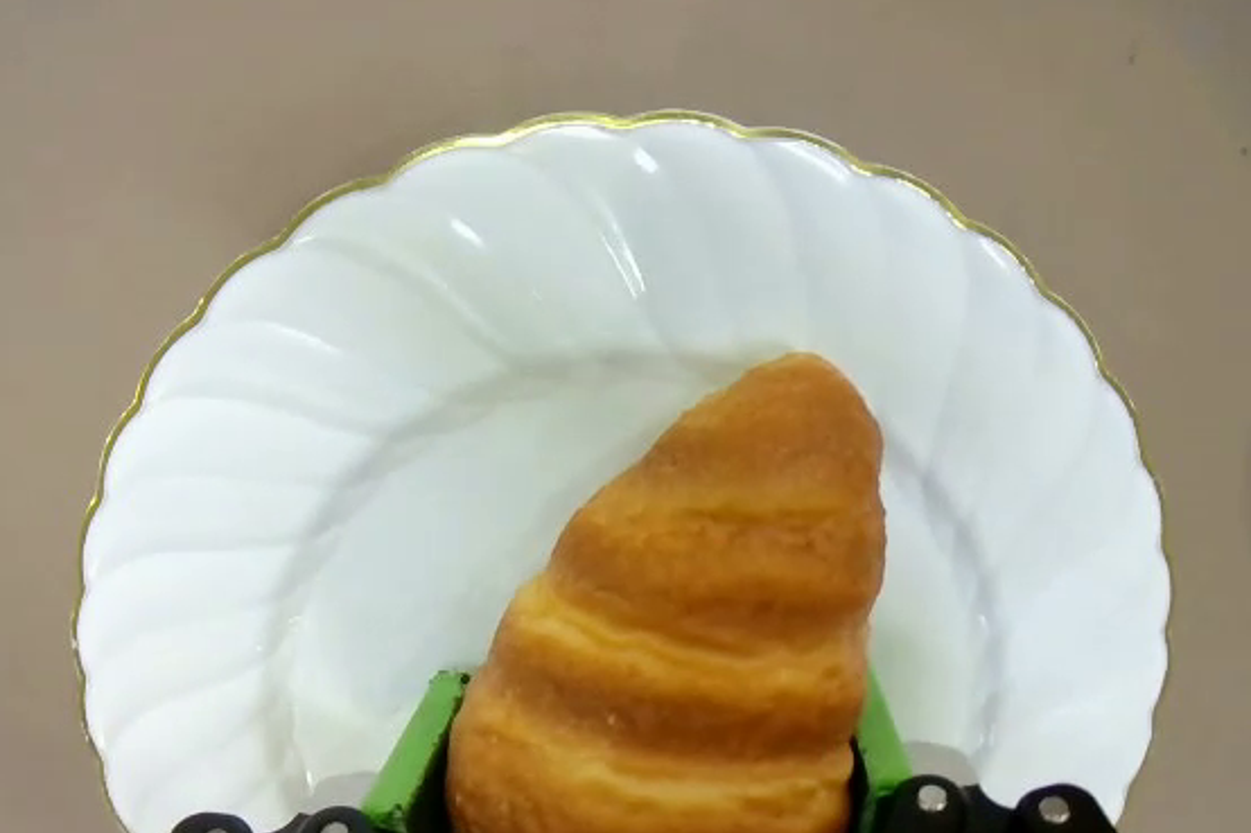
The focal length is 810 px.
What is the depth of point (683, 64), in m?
0.132
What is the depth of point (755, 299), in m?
0.130
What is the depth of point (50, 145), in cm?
13.1
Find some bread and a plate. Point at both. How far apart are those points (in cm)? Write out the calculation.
Bread: at (683, 635), depth ≈ 11.0 cm
Plate: at (450, 362), depth ≈ 13.2 cm
Gap across the image ≈ 5.5 cm
Depth gap = 13.2 − 11.0 = 2.2 cm
Total distance = √(gap across the image² + depth gap²) = √(5.5² + 2.2²) = 5.9 cm
